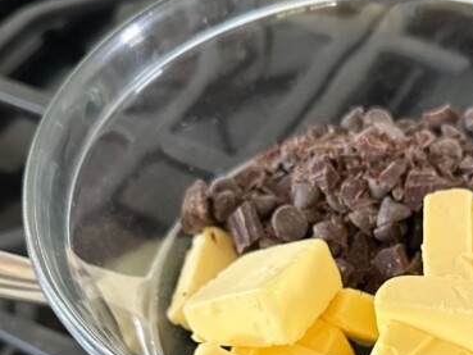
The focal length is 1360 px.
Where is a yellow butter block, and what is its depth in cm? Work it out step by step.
Location: (265, 296)
Edge pixels: (190, 327), (336, 265)
Apparent size = √((336 - 190)² + (327 - 265)²) = 159 px
Real size ≈ 5.3 cm
Depth = focal length · real size / apparent size = 1360 · 5.3 / 159 = 45.3 cm
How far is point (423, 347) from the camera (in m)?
0.433
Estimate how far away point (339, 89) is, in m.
0.618
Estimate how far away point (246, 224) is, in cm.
49.5
